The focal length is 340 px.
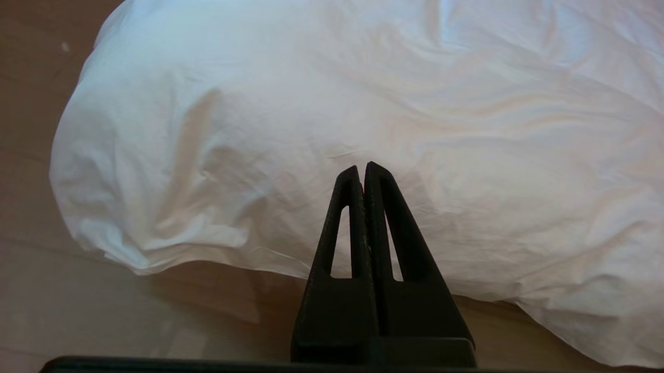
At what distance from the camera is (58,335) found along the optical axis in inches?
27.10

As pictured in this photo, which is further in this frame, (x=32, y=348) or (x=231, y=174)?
(x=32, y=348)

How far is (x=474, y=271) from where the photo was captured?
0.48m

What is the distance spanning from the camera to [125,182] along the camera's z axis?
0.41 m

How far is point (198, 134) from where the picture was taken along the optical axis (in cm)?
40.0

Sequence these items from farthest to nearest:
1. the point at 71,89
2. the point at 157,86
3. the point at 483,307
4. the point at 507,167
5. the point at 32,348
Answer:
the point at 483,307, the point at 71,89, the point at 32,348, the point at 507,167, the point at 157,86

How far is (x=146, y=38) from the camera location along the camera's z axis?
410 millimetres

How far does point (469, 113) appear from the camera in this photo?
486mm

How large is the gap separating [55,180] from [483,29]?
727 mm

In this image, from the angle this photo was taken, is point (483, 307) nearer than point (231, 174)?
No

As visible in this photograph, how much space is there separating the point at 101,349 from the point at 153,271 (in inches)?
16.63

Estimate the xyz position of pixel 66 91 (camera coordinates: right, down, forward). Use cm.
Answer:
(-72.7, -26.7, 91.6)

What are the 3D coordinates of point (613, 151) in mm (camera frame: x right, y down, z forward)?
(464, -63, 558)

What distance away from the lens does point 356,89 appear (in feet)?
1.40

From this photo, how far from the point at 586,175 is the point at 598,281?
16.2 centimetres

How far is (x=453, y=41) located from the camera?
0.56 meters

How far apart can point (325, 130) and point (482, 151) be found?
220 millimetres

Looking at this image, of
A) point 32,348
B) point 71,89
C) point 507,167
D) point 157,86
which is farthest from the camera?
point 71,89

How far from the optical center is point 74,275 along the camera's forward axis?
738 millimetres

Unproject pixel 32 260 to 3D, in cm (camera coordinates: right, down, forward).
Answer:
(-64.9, 15.4, 72.6)

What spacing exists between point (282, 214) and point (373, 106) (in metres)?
0.18

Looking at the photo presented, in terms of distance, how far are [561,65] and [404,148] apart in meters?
0.47

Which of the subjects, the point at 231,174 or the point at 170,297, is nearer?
the point at 231,174
